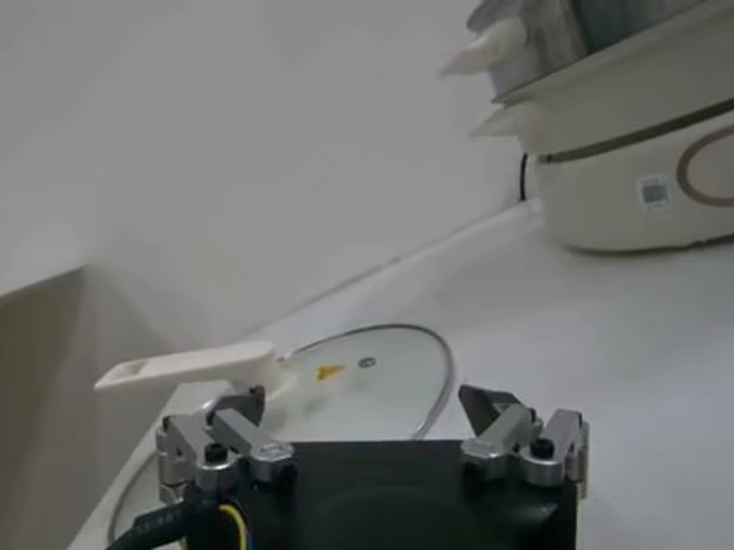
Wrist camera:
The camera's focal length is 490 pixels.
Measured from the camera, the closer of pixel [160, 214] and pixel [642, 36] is pixel [642, 36].
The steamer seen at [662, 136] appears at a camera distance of 0.32m.
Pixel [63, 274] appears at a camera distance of 0.65m.
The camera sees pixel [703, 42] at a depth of 0.29m.
